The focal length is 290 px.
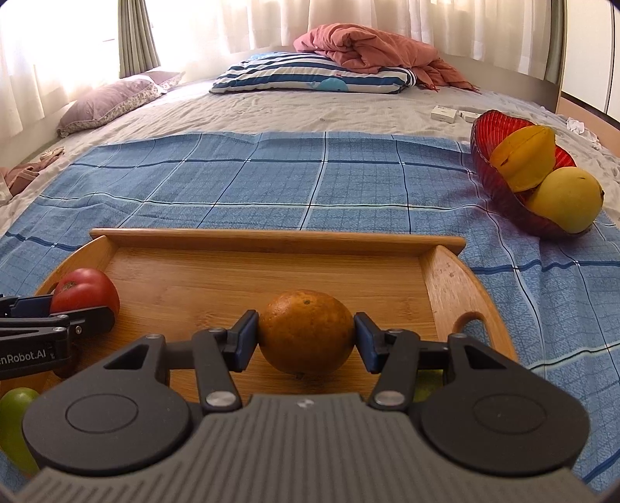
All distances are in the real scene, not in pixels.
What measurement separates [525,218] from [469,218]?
0.229 feet

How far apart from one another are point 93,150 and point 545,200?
81.8cm

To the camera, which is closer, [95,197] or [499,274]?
[499,274]

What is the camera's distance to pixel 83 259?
8.72 inches

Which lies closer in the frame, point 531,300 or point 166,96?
point 531,300

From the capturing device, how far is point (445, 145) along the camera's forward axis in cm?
41.0

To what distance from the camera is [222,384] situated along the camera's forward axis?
62mm

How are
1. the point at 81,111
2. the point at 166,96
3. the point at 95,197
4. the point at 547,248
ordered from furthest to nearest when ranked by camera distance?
the point at 166,96, the point at 81,111, the point at 95,197, the point at 547,248

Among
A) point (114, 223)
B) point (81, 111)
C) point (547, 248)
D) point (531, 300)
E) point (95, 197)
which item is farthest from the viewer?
point (81, 111)

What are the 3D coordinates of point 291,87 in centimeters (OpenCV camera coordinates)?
(-4.9, -51.7, 83.8)

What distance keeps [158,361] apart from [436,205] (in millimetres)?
316

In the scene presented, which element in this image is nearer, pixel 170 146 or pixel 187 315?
pixel 187 315

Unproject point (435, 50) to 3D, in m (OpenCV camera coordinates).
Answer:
(0.564, -0.858, 0.953)

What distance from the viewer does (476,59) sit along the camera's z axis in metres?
1.035

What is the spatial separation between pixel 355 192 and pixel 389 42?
2.851 ft

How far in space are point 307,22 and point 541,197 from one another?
1.367 m

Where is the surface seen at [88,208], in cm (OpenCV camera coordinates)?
(-30.9, -5.4, 32.3)

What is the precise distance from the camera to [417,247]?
0.760 ft

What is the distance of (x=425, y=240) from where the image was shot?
0.230 m

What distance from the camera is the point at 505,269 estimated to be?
222 mm

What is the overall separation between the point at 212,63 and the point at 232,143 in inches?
48.54

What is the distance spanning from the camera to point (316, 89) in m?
0.827

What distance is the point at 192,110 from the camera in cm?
76.0
